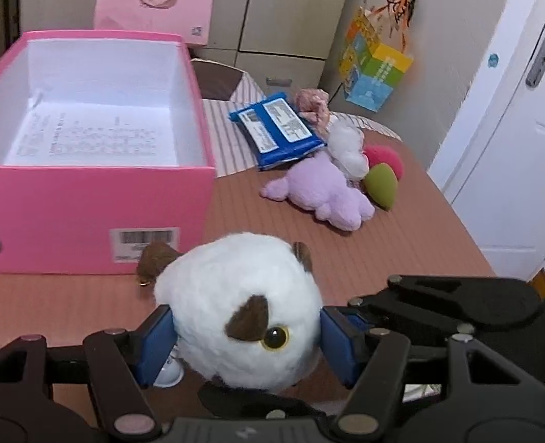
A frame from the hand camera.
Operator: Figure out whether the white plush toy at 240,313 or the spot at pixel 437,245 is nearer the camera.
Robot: The white plush toy at 240,313.
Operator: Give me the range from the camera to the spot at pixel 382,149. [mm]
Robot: It's roughly 483 millimetres from the lens.
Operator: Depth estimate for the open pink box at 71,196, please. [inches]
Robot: It's 8.7 inches away.
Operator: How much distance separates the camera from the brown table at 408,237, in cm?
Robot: I'd say 42.8 centimetres.
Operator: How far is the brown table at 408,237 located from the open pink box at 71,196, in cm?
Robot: Roughly 35.7 centimetres.
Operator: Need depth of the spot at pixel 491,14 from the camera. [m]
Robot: Its depth is about 0.641 metres.
